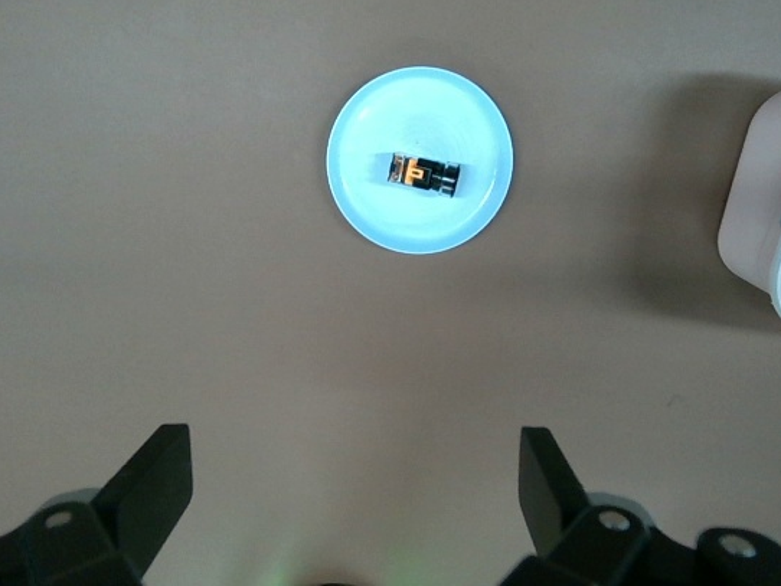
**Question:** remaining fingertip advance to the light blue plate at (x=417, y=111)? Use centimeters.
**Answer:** ~41.2 cm.

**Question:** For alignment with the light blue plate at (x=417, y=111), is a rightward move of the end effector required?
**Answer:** Yes.

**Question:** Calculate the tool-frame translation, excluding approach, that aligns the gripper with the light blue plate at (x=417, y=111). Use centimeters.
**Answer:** 3.6 cm to the right and 16.2 cm up.

